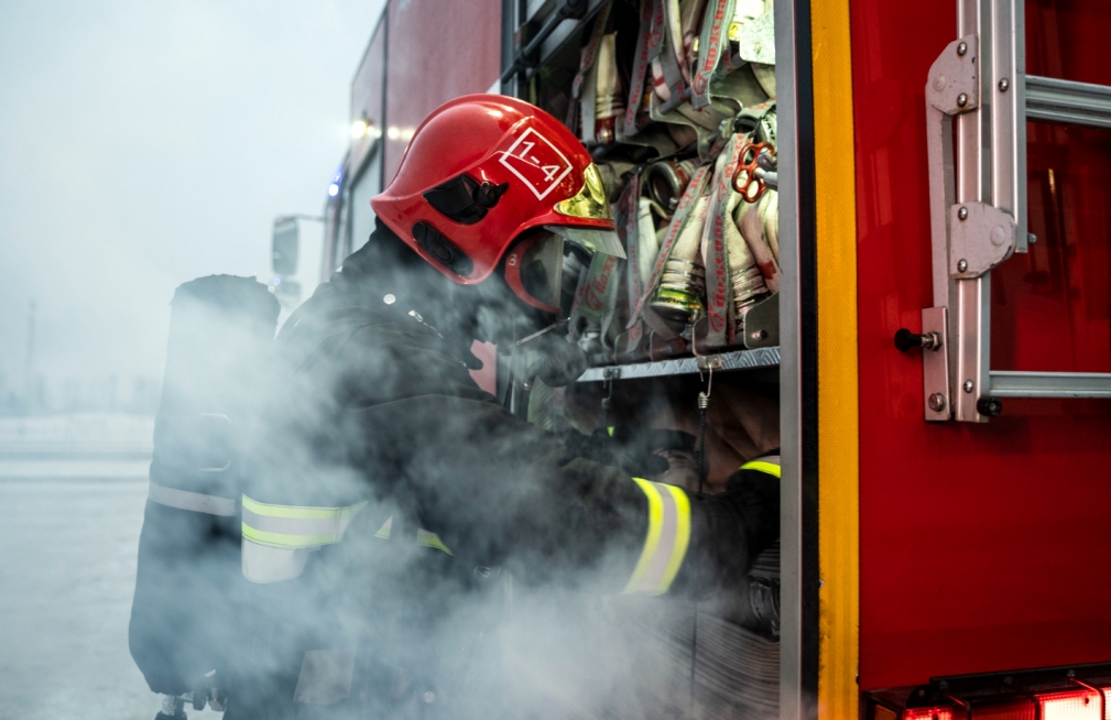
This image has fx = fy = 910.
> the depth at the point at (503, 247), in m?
about 1.211 meters
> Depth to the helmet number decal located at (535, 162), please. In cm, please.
about 122.5 centimeters
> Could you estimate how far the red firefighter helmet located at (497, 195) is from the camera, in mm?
about 1204 millimeters
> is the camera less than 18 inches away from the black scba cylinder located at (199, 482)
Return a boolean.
false
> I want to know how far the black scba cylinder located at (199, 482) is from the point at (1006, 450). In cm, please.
about 89.2 centimeters
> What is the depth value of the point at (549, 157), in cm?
about 123.6 centimeters
